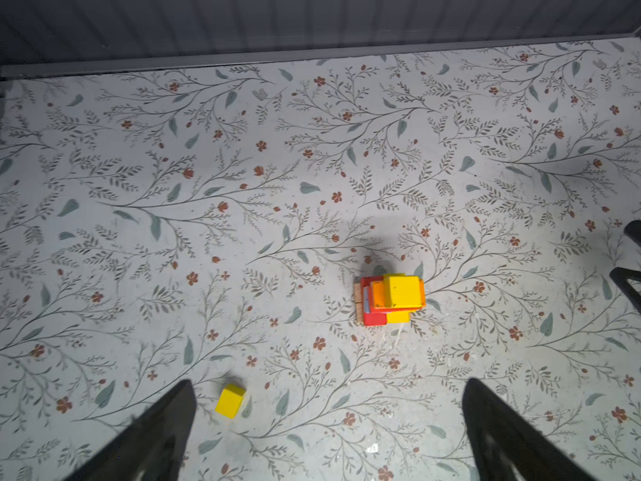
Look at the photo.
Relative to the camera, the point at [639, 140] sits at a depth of 17.3 in.
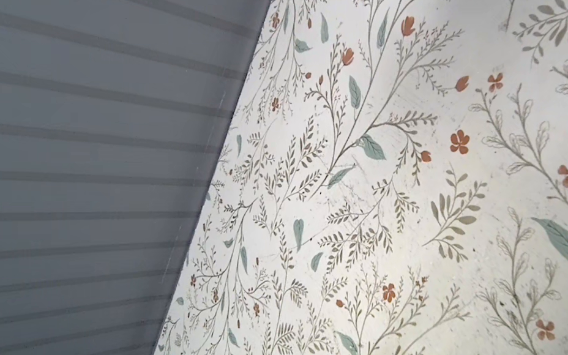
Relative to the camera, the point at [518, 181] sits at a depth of 9.2 in.
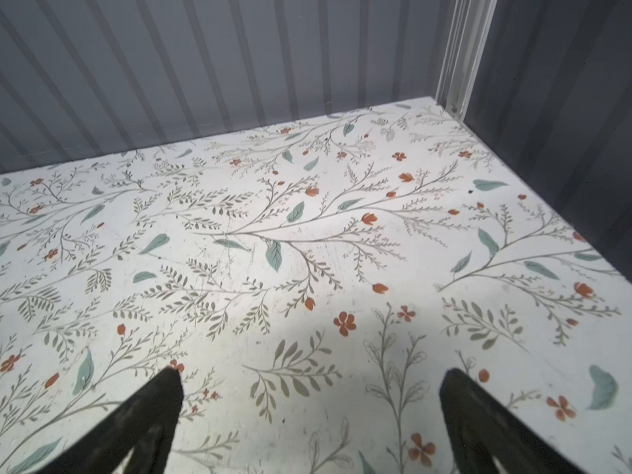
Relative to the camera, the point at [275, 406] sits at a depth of 6.7 in.
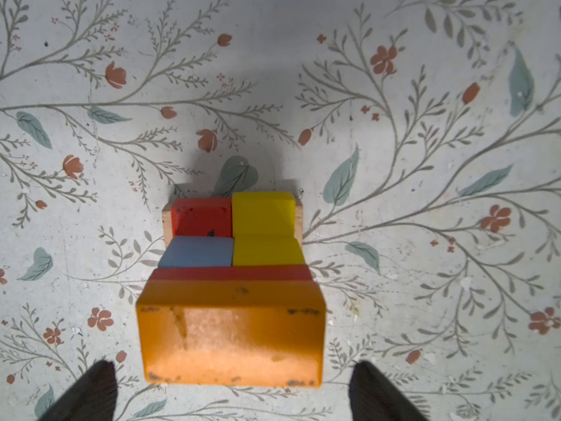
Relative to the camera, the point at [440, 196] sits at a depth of 7.3 in.
